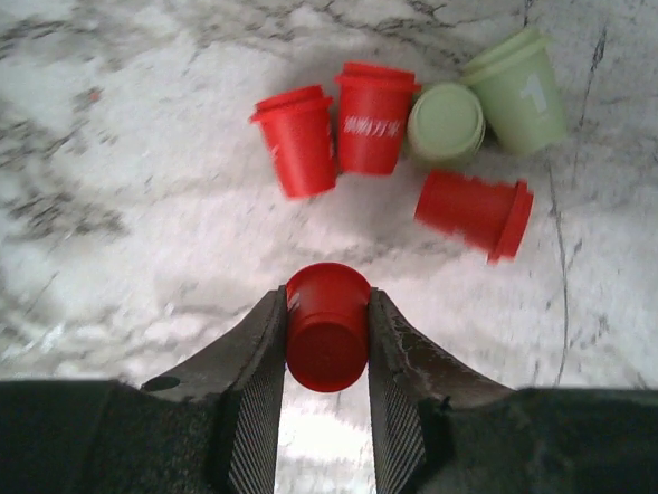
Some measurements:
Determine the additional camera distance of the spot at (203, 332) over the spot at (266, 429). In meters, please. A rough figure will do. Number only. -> 0.14
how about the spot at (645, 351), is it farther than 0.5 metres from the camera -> Nope.
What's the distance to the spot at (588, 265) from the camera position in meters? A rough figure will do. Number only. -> 0.20
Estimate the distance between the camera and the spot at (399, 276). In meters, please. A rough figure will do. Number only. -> 0.21
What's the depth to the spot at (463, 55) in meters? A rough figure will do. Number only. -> 0.19
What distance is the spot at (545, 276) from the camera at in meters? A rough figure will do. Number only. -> 0.20
